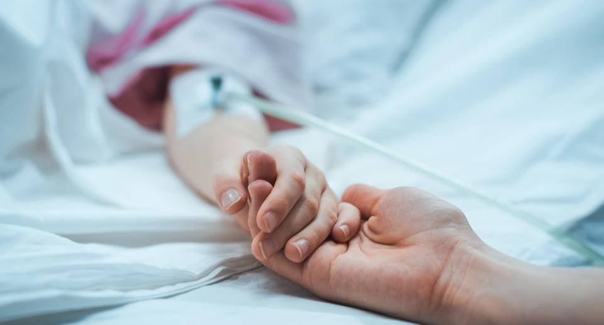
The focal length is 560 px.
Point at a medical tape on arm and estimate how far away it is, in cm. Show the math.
Pixel: (207, 99)
Opposite edges: (172, 102), (251, 94)
Span in the image = √((251 - 172)² + (102 - 94)²) = 79 px
Real span ≈ 6.0 cm
Distance = focal length · real span / span in the image = 560 · 6.0 / 79 = 42.5 cm
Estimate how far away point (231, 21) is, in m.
0.488
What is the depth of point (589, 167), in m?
0.339
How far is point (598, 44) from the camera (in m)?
0.393
